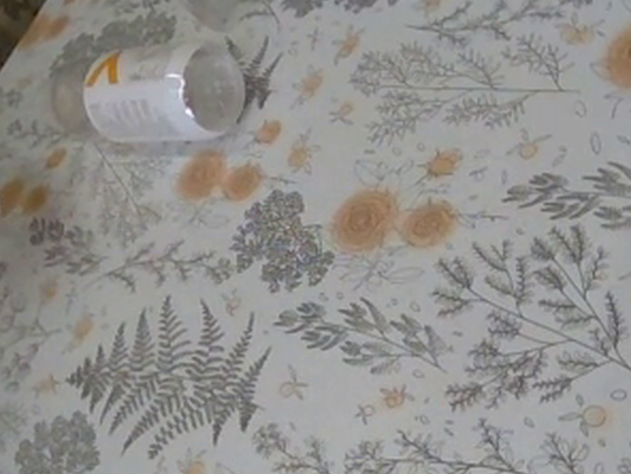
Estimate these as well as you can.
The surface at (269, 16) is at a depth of 62.2 cm.
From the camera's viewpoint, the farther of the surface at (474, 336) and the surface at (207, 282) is the surface at (207, 282).
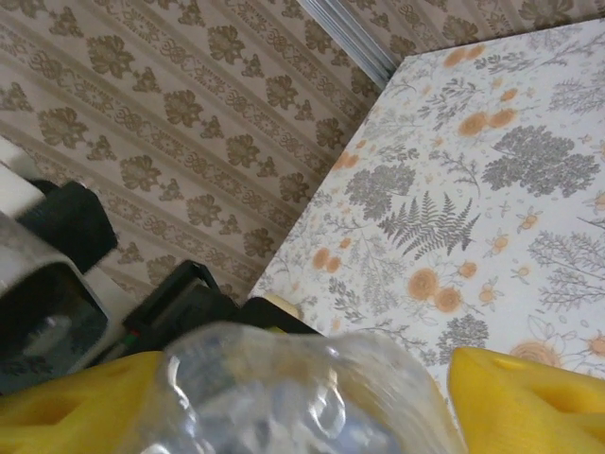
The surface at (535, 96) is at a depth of 44.8 cm.
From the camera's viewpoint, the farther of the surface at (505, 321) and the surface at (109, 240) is the surface at (505, 321).
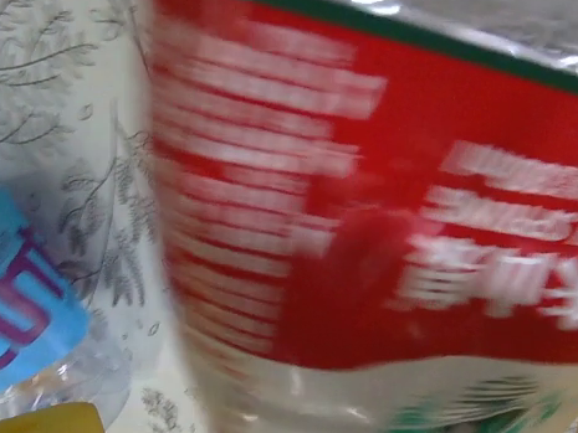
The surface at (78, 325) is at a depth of 14.8 cm.
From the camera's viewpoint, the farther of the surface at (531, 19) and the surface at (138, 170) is the surface at (138, 170).
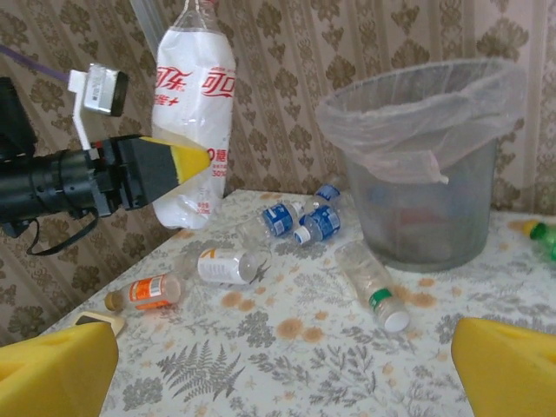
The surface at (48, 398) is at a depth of 6.8 cm.
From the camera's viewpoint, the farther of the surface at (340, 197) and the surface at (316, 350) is the surface at (340, 197).
